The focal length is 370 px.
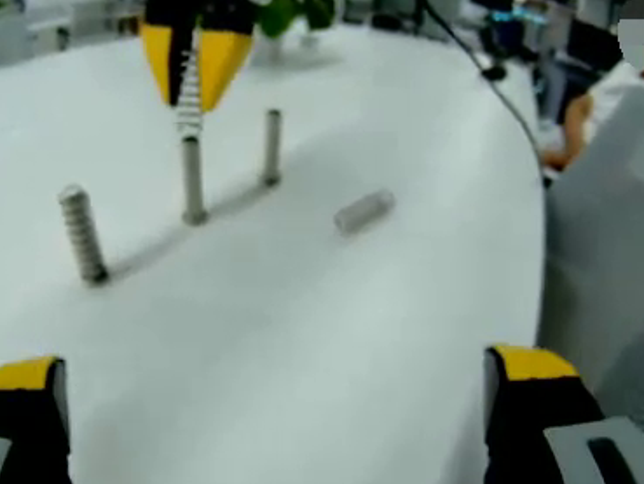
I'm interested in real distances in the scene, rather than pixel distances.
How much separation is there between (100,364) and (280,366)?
0.268 feet

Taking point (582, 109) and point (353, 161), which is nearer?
point (353, 161)

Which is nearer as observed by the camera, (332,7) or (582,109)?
(332,7)

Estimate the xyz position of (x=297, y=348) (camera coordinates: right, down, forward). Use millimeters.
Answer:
(-10, 50, 169)

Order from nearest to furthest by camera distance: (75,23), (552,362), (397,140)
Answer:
(552,362)
(397,140)
(75,23)

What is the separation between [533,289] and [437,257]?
72 mm

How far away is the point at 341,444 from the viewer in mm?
132

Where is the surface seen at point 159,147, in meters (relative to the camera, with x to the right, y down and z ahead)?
(-0.153, -0.087, 0.318)

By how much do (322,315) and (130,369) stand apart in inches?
3.80

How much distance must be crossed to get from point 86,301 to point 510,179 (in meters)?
0.382

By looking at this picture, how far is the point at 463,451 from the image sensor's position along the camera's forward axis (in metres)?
0.131

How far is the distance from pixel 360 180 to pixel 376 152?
66 millimetres

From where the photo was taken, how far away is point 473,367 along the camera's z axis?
16.8 cm

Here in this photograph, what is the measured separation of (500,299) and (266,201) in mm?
174

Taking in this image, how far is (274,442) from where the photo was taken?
5.11 inches

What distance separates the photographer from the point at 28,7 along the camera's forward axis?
276.7 cm

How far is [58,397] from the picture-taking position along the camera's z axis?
0.256 ft

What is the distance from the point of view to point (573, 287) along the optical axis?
0.217m

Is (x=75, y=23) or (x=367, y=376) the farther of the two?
(x=75, y=23)

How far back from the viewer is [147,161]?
0.294m

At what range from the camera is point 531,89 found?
85.0cm

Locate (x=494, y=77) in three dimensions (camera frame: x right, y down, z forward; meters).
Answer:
(0.498, -0.429, 0.881)

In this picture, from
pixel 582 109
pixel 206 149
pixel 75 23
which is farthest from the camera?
pixel 75 23
